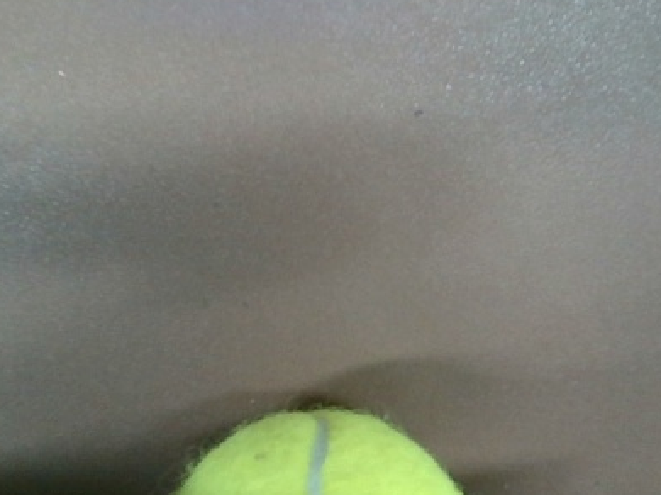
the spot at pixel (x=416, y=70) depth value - 144 mm
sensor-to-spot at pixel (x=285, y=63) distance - 145 mm
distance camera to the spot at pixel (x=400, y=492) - 119 mm
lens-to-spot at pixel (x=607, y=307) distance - 152 mm
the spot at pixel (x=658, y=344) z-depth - 153 mm
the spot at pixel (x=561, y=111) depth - 145 mm
